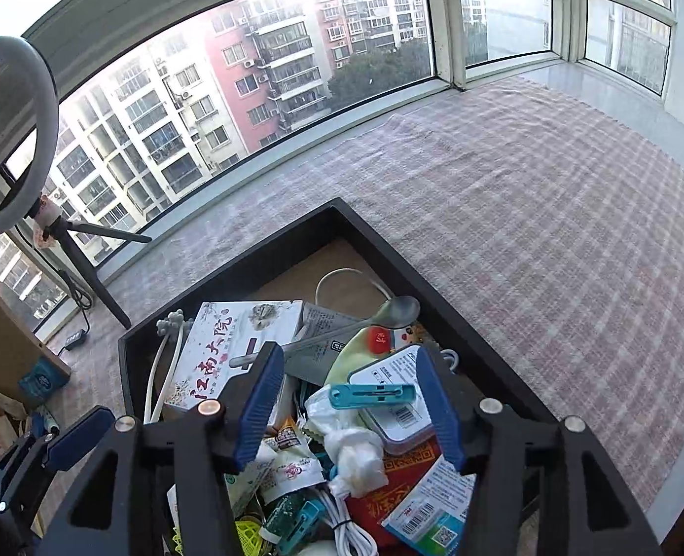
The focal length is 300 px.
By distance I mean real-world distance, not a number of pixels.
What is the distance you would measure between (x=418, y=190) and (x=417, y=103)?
0.990ft

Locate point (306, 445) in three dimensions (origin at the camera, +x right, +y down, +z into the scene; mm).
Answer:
(-25, 117, 189)

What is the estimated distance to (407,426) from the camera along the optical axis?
6.70 inches

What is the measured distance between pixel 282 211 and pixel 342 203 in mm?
125

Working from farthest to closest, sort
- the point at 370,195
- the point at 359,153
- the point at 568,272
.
1. the point at 359,153
2. the point at 370,195
3. the point at 568,272

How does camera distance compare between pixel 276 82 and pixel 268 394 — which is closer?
pixel 268 394

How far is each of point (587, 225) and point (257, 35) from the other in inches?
22.03

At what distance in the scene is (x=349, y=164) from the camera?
45.6cm

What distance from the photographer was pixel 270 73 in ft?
1.36

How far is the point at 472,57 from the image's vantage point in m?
0.58

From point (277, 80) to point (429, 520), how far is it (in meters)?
0.59

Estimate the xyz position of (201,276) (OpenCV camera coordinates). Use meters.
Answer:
(-0.192, -0.001, 0.384)

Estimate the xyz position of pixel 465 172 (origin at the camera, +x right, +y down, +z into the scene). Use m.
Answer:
(0.177, -0.150, 0.390)

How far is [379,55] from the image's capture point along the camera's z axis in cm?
48.3

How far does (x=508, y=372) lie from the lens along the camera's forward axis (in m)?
0.19

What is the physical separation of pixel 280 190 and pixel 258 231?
0.285 feet

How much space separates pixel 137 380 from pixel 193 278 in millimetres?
164

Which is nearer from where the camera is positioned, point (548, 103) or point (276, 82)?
point (276, 82)

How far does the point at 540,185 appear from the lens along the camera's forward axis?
0.35 m

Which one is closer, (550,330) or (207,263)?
(550,330)

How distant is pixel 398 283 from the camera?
0.908 ft

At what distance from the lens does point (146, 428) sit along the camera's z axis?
67mm

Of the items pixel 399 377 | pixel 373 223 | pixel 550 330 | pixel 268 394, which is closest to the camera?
pixel 268 394
